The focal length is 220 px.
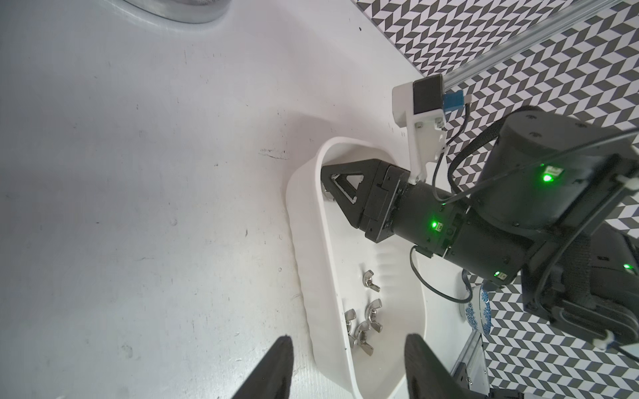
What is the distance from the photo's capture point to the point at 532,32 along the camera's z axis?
56.6 cm

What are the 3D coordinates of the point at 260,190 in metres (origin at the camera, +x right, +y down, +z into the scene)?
(-0.073, -0.018, 0.219)

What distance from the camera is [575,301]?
15.4cm

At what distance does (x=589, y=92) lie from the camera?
53.1cm

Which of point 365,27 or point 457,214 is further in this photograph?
point 365,27

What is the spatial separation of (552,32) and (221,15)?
2.530ft

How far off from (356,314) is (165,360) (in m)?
0.202

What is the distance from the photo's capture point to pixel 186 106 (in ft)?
0.598

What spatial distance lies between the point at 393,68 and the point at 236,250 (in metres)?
0.476

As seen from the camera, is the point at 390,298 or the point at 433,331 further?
the point at 433,331

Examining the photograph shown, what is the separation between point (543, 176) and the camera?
0.470 feet

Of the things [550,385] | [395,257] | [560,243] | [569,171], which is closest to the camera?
[569,171]

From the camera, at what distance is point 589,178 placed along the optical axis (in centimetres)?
13.9

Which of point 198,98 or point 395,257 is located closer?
point 198,98

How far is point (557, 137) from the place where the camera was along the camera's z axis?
140 millimetres

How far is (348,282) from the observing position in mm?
291

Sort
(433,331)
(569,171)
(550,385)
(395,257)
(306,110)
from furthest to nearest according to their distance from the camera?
(550,385) > (433,331) > (395,257) > (306,110) > (569,171)

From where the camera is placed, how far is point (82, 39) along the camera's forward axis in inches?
5.71

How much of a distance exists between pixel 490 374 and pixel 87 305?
917 millimetres

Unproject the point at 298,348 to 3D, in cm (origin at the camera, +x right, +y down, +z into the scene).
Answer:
(-3.8, 13.0, 22.5)

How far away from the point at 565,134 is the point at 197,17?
11.37 inches

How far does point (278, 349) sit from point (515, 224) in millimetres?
180

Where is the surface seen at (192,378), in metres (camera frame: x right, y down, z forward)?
(-0.105, 0.114, 0.162)
